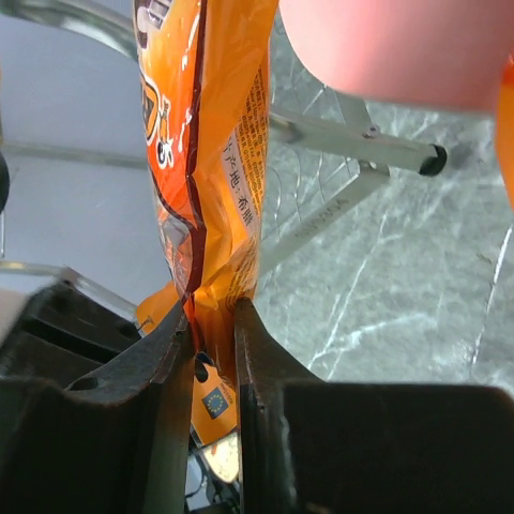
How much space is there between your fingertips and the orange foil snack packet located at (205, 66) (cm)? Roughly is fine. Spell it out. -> eight centimetres
